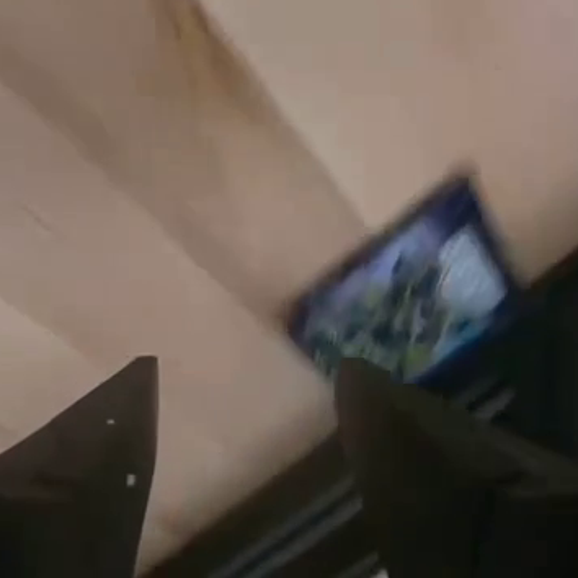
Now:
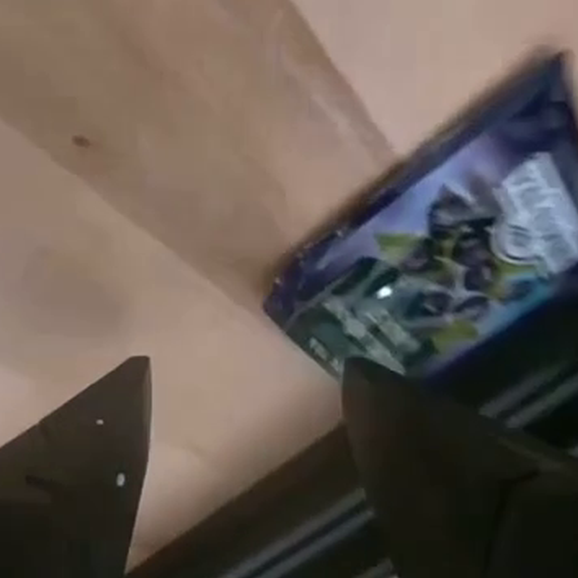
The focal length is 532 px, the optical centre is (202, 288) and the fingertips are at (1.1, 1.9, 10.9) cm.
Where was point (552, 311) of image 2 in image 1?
[482, 342]
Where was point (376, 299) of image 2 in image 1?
[360, 329]
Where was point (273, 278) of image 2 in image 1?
[289, 311]
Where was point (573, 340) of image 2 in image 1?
[498, 362]
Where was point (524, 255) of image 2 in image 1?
[459, 301]
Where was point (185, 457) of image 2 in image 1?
[218, 453]
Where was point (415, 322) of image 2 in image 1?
[388, 346]
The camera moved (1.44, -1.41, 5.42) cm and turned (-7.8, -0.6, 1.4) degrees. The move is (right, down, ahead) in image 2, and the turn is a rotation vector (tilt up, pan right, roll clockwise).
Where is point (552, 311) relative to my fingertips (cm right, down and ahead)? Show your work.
Match in image 1: (482, 342)
Lens distortion: small
Without the rotation = (482, 342) rotated by (7.8, 0.6, -1.4) degrees = (488, 263)
Shift in x = 488 - 552 = -64 px
Pixels from centre = 488 - 202 = 286 px
Depth = (focal length * move right - pixels from centre * move ahead) / shift = (532 * 1.44 - 286 * 5.42) / (-64) = (766.08 - 1550.12) / (-64) = -784.04 / (-64) = 12.3 cm
Right of the camera = (x - centre x) * depth / focal length = (552 - 202) * 12.3 / 532 = 8.1 cm
Down from the camera = (y - centre y) * depth / focal length = (311 - 288) * 12.3 / 532 = 0.5 cm
From the fingertips = (right, down, depth) - fingertips = (8.1, 0.5, 12.3) - (1.1, 1.9, 10.9) = (7.0, -1.4, 1.4) cm
Would closing now pinch that exact spot? no
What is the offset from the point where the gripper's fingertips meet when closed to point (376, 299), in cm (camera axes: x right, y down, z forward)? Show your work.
Match in image 1: (360, 329)
Lens distortion: small
Without the rotation = (360, 329) rotated by (7.8, 0.6, -1.4) degrees = (366, 253)
Shift in y = 253 - 299 = -46 px
Pixels from centre = 253 - 288 = -35 px
Depth = (focal length * move down - pixels from centre * move ahead) / shift = (532 * (-1.41) - (-35) * 5.42) / (-46) = (-750.12 - (-189.7)) / (-46) = -560.42 / (-46) = 12.2 cm
Right of the camera = (x - centre x) * depth / focal length = (376 - 202) * 12.2 / 532 = 4.0 cm
Down from the camera = (y - centre y) * depth / focal length = (299 - 288) * 12.2 / 532 = 0.3 cm
From the fingertips = (right, down, depth) - fingertips = (4.0, 0.3, 12.2) - (1.1, 1.9, 10.9) = (2.9, -1.6, 1.3) cm
Would closing now pinch that exact spot? no
